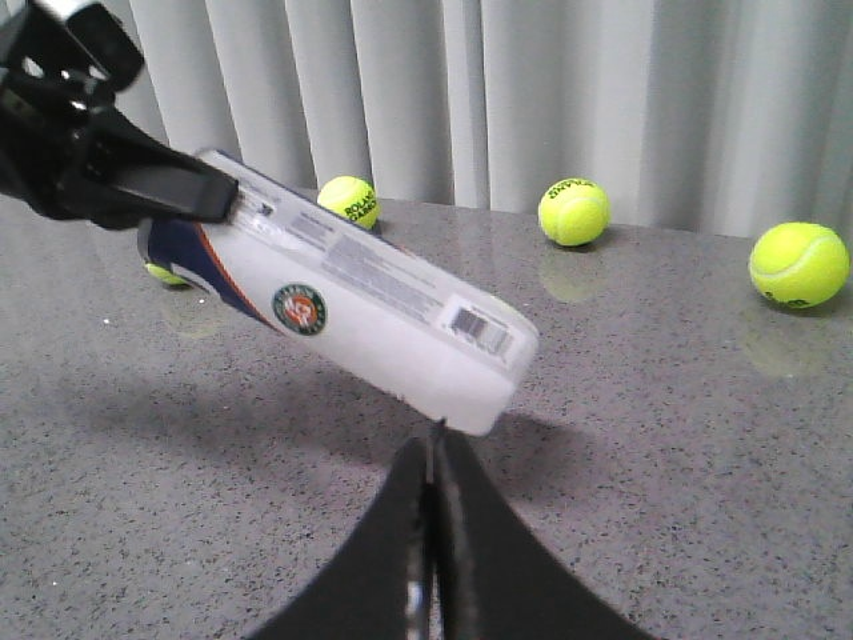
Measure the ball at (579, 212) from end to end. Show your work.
Actual size ≈ 6.7 cm
Opposite edges: (539, 212), (608, 212)
Apparent size = 608 − 539 = 69 px
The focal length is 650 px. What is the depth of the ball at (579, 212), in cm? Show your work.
Depth = focal length × actual size ÷ apparent size = 650 × 6.7 ÷ 69 = 63.1 cm
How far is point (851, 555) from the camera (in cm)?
32.8
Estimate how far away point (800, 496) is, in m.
0.364
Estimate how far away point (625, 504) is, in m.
0.371
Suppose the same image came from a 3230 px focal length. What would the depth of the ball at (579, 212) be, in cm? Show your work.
Depth = focal length × actual size ÷ apparent size = 3230 × 6.7 ÷ 69 = 313.6 cm
